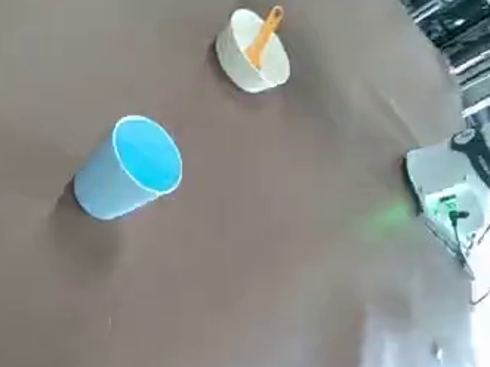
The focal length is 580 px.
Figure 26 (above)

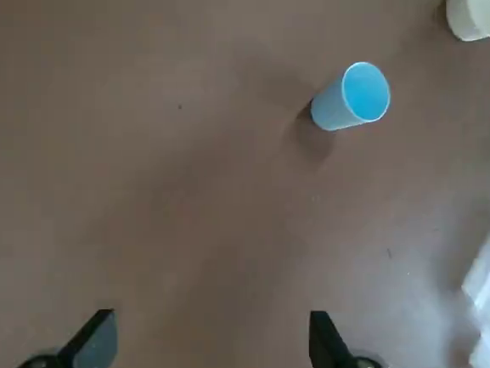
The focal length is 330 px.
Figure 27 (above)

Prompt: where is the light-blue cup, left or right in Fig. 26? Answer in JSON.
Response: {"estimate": "left"}

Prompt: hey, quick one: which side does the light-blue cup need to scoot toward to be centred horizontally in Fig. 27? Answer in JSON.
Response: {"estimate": "left"}

